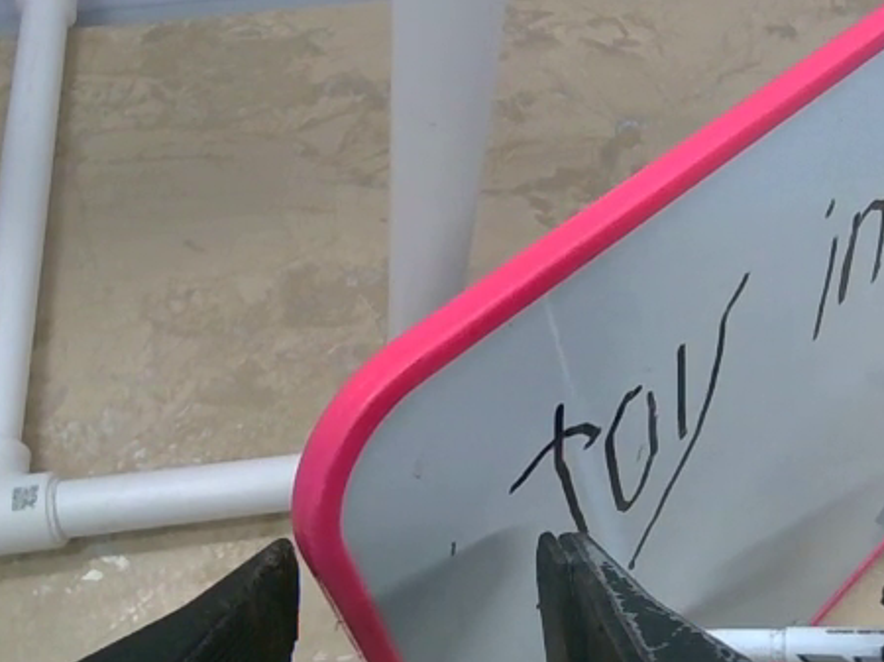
Is less or more of the white marker seen at 837,647 found on the photo's left half than on its right half?
Less.
To slide the white marker seen at 837,647 toward the centre of the photo, which side of it should I push, right or left?
Right.
